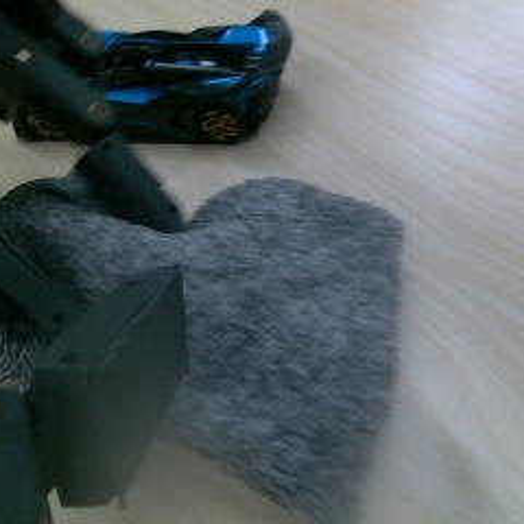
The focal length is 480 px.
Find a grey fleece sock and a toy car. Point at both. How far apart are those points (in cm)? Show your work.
Grey fleece sock: pixel (287, 249), depth ≈ 13.5 cm
Toy car: pixel (188, 81), depth ≈ 21.8 cm
Gap across the image ≈ 9.5 cm
Depth gap = 21.8 - 13.5 = 8.3 cm
Total distance = √(gap across the image² + depth gap²) = √(9.5² + 8.3²) = 12.6 cm
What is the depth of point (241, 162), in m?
0.223
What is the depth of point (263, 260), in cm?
12.9
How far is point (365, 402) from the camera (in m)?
0.110
